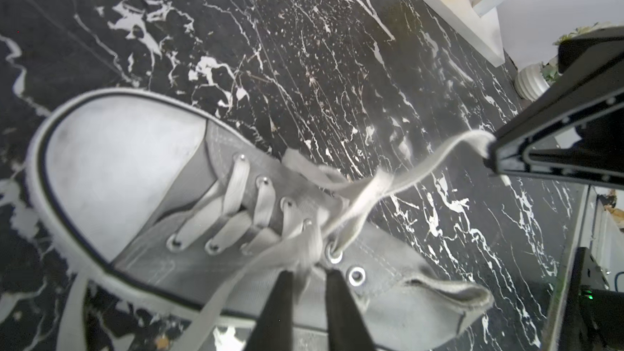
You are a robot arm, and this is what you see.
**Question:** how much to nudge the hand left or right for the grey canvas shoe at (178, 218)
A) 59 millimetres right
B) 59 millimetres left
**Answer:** B

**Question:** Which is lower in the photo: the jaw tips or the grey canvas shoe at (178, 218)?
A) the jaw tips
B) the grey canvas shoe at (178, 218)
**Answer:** A

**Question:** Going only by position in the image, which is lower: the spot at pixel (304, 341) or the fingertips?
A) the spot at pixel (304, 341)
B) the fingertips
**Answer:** A

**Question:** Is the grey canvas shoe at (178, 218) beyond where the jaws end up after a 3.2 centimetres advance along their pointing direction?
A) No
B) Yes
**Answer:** A

